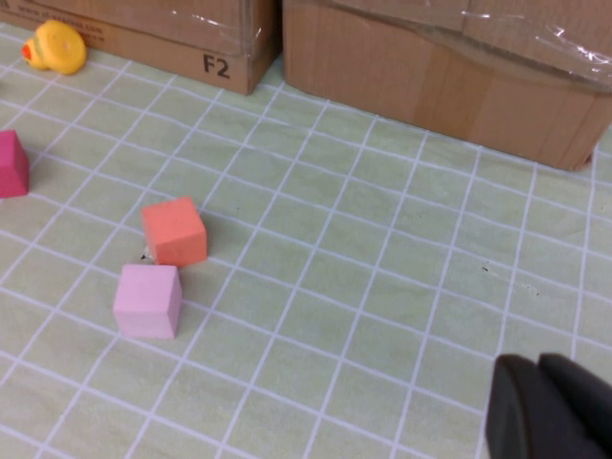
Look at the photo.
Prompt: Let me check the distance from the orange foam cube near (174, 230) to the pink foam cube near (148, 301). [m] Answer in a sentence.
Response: distance from the orange foam cube near (174, 230) to the pink foam cube near (148, 301) is roughly 0.057 m

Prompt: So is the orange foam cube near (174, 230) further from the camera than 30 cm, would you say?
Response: Yes.

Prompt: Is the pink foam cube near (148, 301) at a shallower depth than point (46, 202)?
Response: Yes.

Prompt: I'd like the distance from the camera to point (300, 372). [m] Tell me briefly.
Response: The z-distance from the camera to point (300, 372) is 0.386 m.

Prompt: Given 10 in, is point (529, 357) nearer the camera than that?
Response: No.

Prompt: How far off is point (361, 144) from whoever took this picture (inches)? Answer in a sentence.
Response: Seen from the camera, point (361, 144) lies at a depth of 20.5 in.

